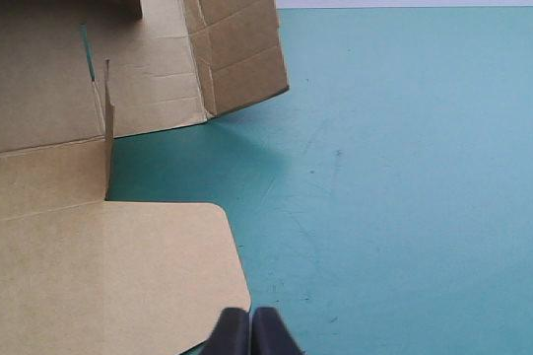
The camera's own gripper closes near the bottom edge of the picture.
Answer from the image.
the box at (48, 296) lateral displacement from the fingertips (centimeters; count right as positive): -14
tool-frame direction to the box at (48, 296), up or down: down
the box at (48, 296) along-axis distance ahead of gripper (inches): 8
